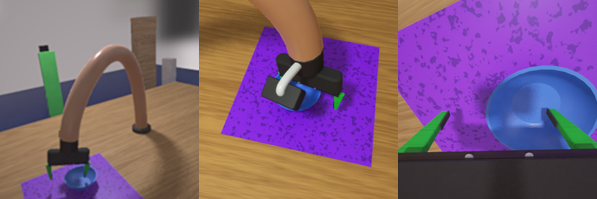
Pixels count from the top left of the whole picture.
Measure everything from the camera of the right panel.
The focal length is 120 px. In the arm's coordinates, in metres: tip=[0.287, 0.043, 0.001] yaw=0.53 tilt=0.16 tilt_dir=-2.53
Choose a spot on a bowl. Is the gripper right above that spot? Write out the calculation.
Bowl: at (530, 103)
Spot straight below the gripper: (500, 104)
Gap right in the picture ≈ 0.034 m
Gap up in the picture ≈ -0.003 m
Picture right, in the arm's axes = (cos(yaw), sin(yaw)) = (cos(0.53), sin(0.53)) = (0.863, 0.506)
Picture up, in the arm's axes = (-sin(yaw), cos(yaw)) = (-0.506, 0.863)
Move = gap right * picture right + gap up * picture up = 0.034 * (0.863, 0.506) + (-0.003) * (-0.506, 0.863) = (0.031, 0.015) m
Goal = tip + move = (0.287, 0.043) + (0.031, 0.015) = (0.318, 0.058) m
Length of the move = sqrt(0.031^2 + 0.015^2) = 0.034 m
Lined up (within 0.02 m)? 0.034 >= 0.02, so no
